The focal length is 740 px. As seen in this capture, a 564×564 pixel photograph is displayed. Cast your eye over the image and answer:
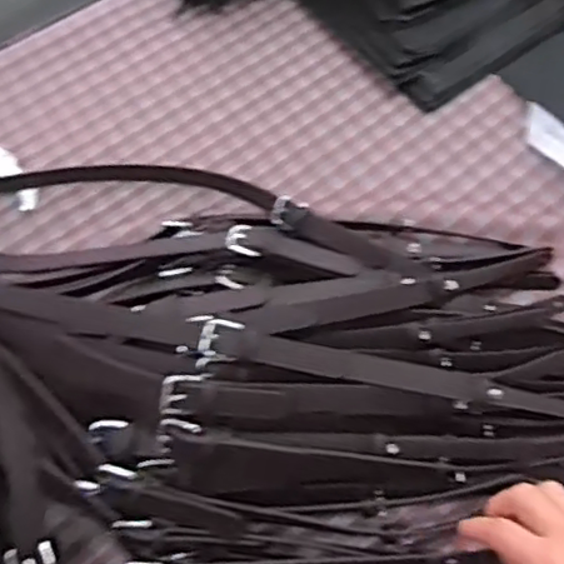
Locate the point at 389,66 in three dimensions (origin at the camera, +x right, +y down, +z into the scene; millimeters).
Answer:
(112, -223, 736)

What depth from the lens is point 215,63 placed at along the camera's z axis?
778mm

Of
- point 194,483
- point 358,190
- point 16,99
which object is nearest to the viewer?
point 194,483

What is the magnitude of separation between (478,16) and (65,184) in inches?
17.96

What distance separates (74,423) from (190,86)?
365 millimetres

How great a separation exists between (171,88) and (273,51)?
11.4 centimetres

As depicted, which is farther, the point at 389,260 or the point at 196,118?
the point at 196,118

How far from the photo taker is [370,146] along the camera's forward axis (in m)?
0.72

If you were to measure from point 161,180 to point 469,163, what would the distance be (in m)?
0.30

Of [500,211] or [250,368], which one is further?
[500,211]

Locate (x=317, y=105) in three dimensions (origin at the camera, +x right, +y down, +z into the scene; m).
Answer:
(0.037, -0.184, 0.748)

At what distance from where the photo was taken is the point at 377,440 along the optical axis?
0.56m

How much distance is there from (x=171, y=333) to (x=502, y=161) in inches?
13.72

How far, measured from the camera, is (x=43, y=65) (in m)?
0.80

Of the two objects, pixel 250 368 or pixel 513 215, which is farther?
pixel 513 215

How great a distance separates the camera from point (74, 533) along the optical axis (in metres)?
0.61

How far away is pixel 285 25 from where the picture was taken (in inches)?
31.12

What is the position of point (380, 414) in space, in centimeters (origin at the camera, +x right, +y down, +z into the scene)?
(7.7, 9.7, 57.6)

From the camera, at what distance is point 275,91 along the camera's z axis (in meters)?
0.76

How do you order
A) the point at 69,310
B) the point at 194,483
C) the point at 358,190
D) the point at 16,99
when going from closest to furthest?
the point at 194,483 → the point at 69,310 → the point at 358,190 → the point at 16,99

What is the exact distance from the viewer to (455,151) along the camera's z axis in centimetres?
70.6

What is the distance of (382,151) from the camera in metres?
0.72

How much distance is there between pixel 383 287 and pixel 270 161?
0.637ft
